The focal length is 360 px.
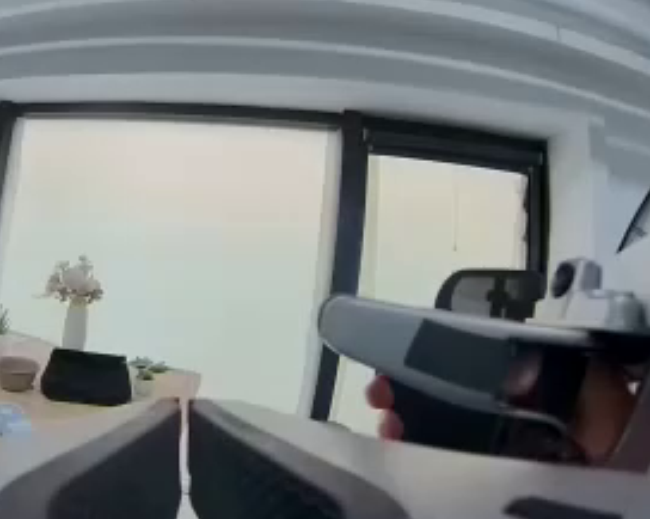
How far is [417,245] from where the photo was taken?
63.16 inches

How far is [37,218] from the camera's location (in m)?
1.339

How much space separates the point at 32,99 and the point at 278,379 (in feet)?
5.821

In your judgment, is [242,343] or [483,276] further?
[242,343]

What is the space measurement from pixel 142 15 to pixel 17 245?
125.4cm

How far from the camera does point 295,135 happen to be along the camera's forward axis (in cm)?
153.9

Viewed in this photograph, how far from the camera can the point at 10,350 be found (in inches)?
32.72

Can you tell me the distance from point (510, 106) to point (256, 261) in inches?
46.83

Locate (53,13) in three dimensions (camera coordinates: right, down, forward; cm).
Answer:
(-99.5, -99.8, 95.2)

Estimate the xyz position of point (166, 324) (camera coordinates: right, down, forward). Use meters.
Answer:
(-0.657, 0.291, 1.433)

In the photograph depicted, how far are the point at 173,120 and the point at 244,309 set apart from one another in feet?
2.954

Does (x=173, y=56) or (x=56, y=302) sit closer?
(x=173, y=56)

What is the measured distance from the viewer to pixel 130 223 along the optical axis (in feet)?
4.633

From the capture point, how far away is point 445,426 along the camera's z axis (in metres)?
0.149

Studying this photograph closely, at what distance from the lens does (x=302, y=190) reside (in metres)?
1.542

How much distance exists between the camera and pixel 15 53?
1019 millimetres

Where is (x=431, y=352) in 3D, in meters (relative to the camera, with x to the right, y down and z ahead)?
(0.039, 0.033, 0.137)

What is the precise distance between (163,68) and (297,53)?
1.650 feet

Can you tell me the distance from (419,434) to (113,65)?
1488 millimetres

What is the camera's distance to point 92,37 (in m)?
1.079

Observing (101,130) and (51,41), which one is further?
(101,130)
